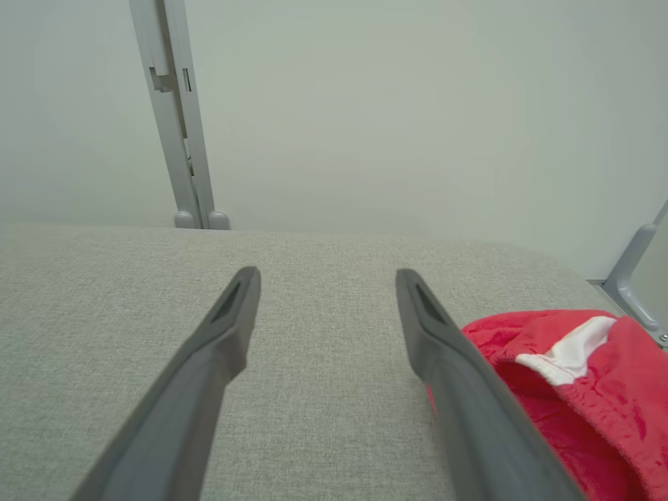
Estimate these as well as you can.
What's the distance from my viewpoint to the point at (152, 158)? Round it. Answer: 62 centimetres.
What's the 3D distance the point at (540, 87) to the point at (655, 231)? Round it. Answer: 45 centimetres.
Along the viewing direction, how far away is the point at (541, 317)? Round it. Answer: 22 centimetres.
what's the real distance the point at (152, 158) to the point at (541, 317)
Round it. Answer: 65 centimetres.
